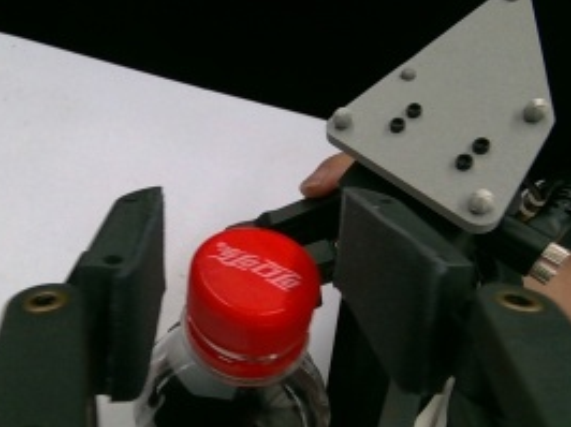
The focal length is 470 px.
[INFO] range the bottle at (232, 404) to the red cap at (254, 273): 3.5 centimetres
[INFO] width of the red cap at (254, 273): 2.8 centimetres
